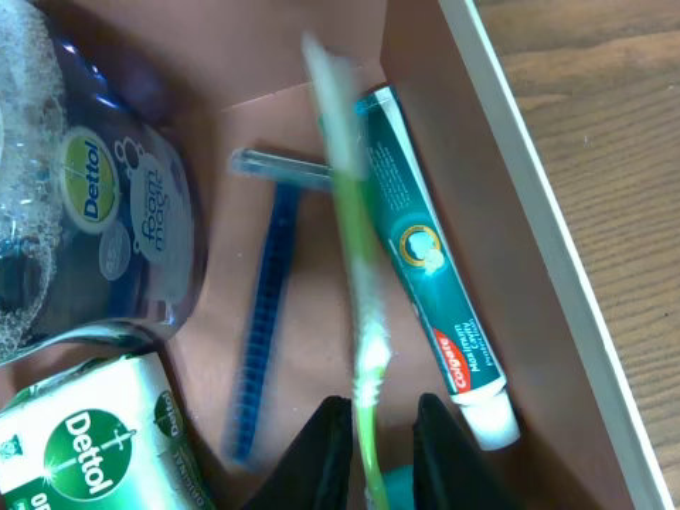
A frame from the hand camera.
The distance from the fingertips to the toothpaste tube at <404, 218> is 9.3 cm.
